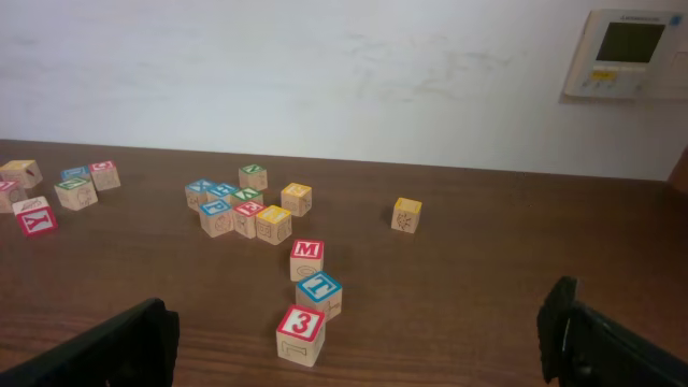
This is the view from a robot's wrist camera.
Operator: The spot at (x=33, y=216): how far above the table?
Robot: 2.1 centimeters
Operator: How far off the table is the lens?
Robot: 25.1 centimeters
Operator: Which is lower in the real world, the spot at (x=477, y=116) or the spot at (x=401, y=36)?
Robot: the spot at (x=477, y=116)
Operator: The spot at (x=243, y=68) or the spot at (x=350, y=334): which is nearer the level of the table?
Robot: the spot at (x=350, y=334)
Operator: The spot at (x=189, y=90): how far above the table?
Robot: 10.8 centimeters
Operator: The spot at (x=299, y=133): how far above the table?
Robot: 4.4 centimeters
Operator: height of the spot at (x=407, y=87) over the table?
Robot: 13.4 centimeters
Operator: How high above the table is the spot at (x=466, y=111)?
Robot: 10.0 centimeters
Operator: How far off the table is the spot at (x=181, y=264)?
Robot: 0.0 centimeters
